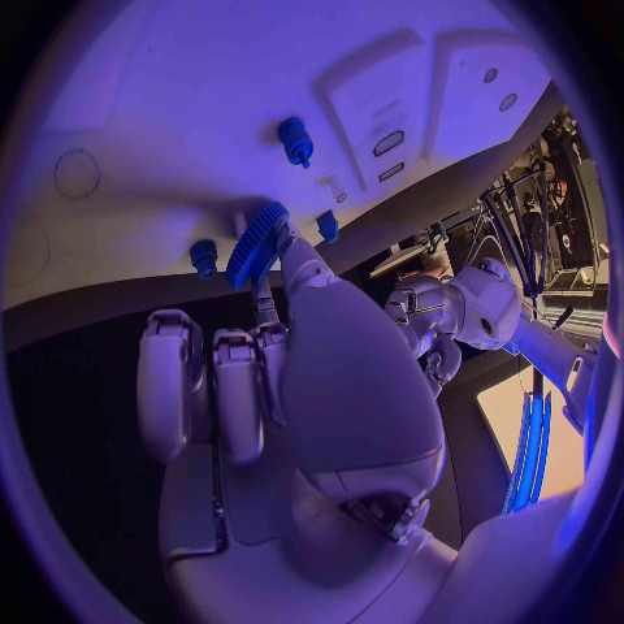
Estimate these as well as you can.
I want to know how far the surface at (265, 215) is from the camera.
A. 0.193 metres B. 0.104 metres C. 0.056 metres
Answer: B
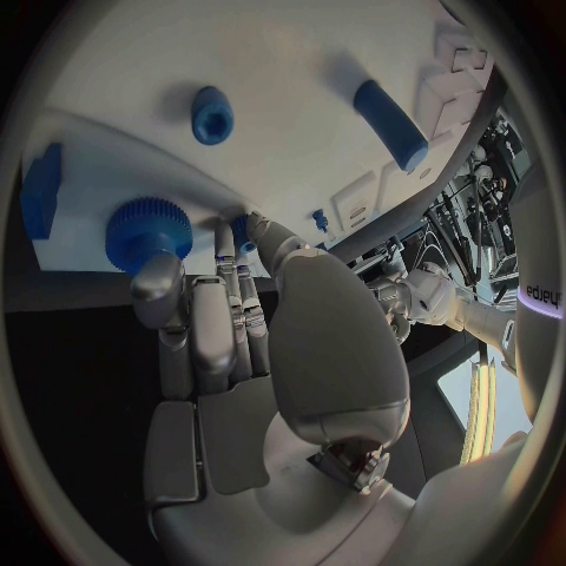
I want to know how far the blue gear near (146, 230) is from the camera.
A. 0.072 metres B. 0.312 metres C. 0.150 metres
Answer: A
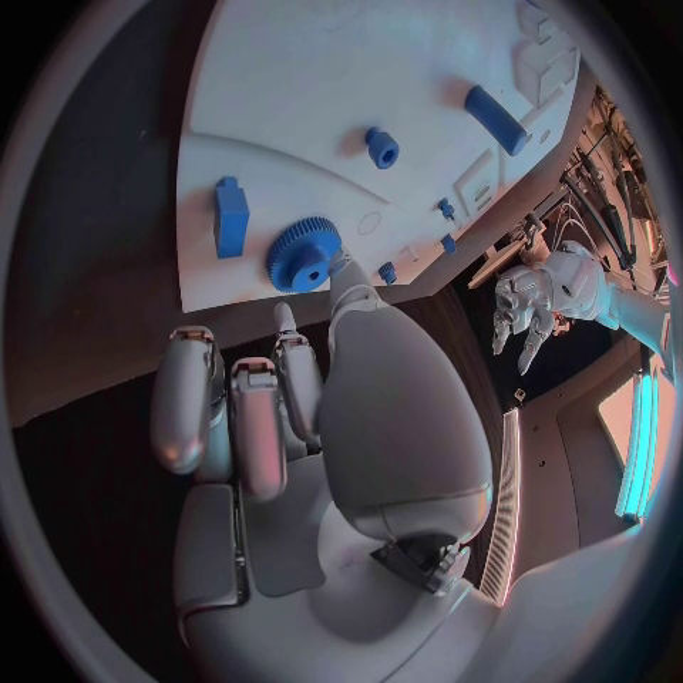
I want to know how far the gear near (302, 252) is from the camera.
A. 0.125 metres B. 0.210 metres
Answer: A
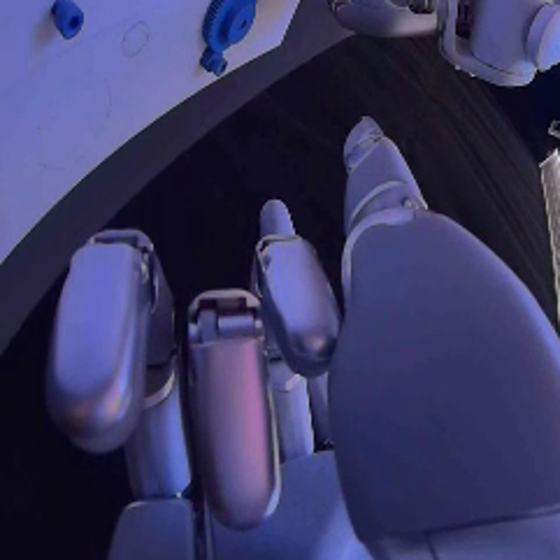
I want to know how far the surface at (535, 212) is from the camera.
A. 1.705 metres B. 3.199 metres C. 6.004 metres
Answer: A
